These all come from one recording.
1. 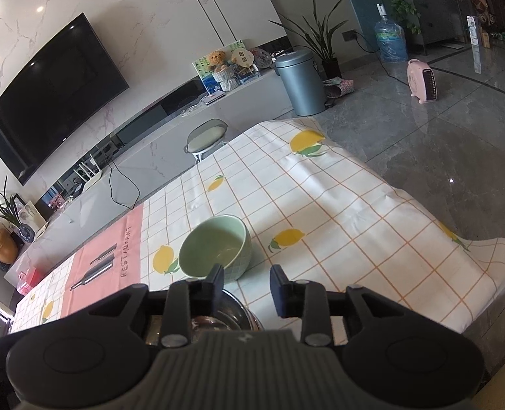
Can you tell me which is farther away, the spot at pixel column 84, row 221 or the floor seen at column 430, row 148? The more distant is the spot at pixel column 84, row 221.
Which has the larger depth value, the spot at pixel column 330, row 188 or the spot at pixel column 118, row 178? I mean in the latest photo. The more distant is the spot at pixel column 118, row 178.
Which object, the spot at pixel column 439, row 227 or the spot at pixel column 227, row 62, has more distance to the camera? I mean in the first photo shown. The spot at pixel column 227, row 62, I'd say.
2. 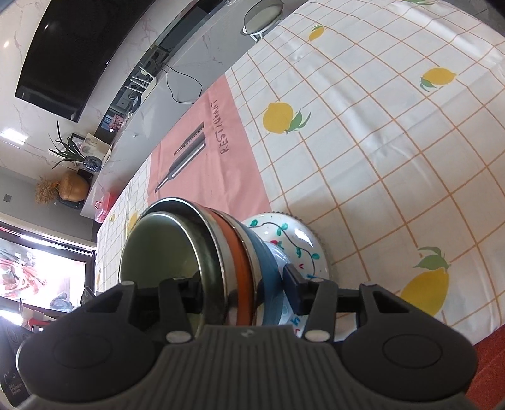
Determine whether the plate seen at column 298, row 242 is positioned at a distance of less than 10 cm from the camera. no
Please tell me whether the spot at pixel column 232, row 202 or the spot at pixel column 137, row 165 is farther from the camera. Probably the spot at pixel column 137, row 165.
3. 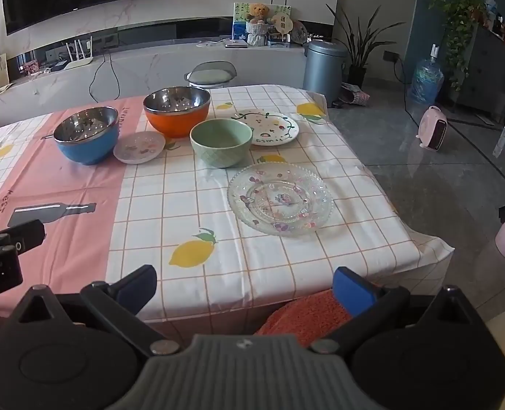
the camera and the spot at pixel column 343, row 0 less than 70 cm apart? no
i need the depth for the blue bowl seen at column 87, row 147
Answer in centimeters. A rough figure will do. Approximately 37 cm.
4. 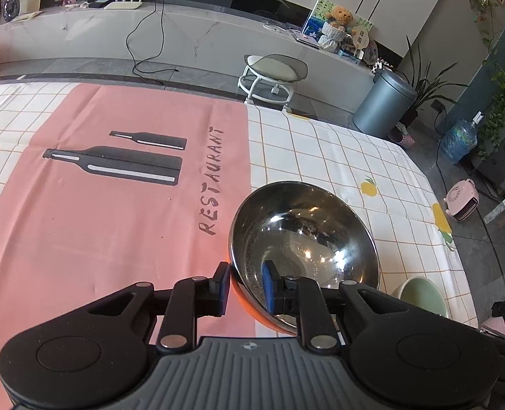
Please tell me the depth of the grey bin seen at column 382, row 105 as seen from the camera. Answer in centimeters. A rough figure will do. 118 cm from the camera.
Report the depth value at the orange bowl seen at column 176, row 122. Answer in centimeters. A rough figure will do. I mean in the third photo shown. Depth: 43 cm.
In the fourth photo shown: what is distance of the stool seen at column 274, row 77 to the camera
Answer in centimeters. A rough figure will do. The stool seen at column 274, row 77 sits about 103 cm away.
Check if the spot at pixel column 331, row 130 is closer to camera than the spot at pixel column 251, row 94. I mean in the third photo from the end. yes
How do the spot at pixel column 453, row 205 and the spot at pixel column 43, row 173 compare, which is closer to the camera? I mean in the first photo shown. The spot at pixel column 453, row 205 is nearer.
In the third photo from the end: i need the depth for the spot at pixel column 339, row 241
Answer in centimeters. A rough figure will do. About 20 cm from the camera.
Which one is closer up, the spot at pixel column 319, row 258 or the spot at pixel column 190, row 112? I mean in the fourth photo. Pretty sure it's the spot at pixel column 319, row 258.
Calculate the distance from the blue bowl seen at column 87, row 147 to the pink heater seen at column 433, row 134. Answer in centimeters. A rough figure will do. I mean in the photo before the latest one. Estimated: 157 cm.
